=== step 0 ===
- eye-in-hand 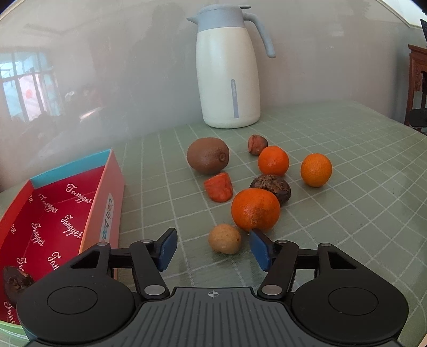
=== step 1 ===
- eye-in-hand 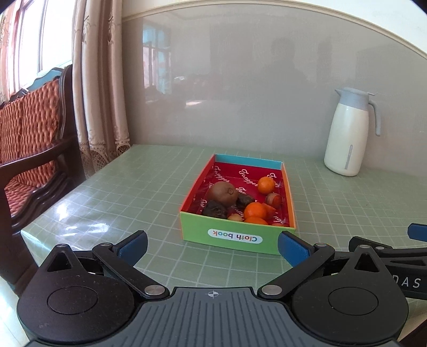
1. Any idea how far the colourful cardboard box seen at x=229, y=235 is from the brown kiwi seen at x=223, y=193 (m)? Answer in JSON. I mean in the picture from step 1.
{"estimate_m": 0.08}
